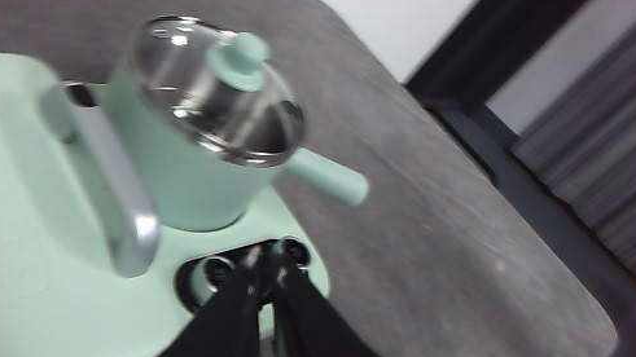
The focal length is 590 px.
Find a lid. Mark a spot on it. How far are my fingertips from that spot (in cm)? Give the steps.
Where the fingertips would meet: pixel (270, 274), depth ~ 12.3 cm
Lid: pixel (206, 74), depth ~ 44.5 cm
Forward = object depth - fingertip depth = 44.5 - 12.3 = 32.2 cm
Right of the fingertips ~ -4.6 cm
Down from the fingertips ~ -7.5 cm
Total distance = sqrt(forward**2 + right**2 + down**2) = sqrt(32.2**2 + (-4.6)**2 + (-7.5)**2) = 33.4 cm
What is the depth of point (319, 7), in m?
1.152
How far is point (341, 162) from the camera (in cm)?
77.1
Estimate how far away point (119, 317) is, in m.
0.336
